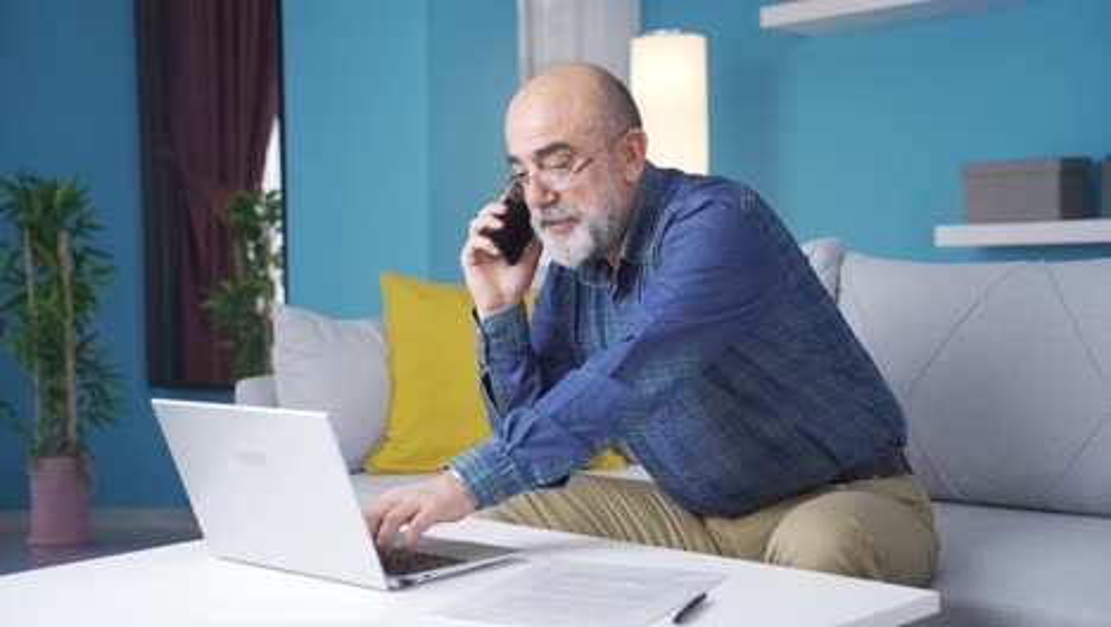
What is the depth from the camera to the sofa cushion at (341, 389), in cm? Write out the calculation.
Edge pixels: (351, 319), (352, 471)
Physical span across the view ≈ 32.1 cm
Apparent span = √((352 − 351)² + (471 − 319)²) = 152 px
Focal length ≈ 1500 px
Depth = focal length × physical span ÷ apparent span = 1500 × 32.1 ÷ 152 = 316.8 cm
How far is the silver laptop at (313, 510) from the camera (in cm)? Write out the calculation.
Edge pixels: (183, 485), (514, 551)
Physical span across the view ≈ 35.5 cm
Apparent span = √((514 − 183)² + (551 − 485)²) = 338 px
Depth = focal length × physical span ÷ apparent span = 1500 × 35.5 ÷ 338 = 157.5 cm
